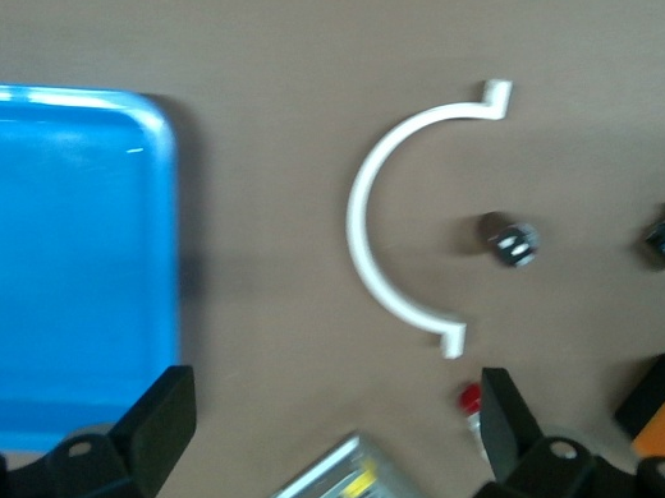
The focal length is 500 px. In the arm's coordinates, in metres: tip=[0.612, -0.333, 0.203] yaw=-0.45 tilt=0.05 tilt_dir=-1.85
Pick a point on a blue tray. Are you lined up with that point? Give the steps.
Blue tray: at (67, 218)
Where the gripper would land: (352, 254)
Offset right in the picture ≈ -0.207 m
Offset up in the picture ≈ 0.031 m
Picture right, in the arm's axes = (cos(yaw), sin(yaw)) = (cos(-0.45), sin(-0.45)) = (0.900, -0.435)
Picture up, in the arm's axes = (-sin(yaw), cos(yaw)) = (0.435, 0.900)
Move = offset right * picture right + offset up * picture up = -0.207 * (0.900, -0.435) + 0.031 * (0.435, 0.900) = (-0.173, 0.118) m
New position = tip + move = (0.612, -0.333) + (-0.173, 0.118) = (0.439, -0.215) m
Length of the move = sqrt((-0.173)^2 + 0.118^2) = 0.209 m
Lined up (within 0.02 m)? 0.209 >= 0.02, so no
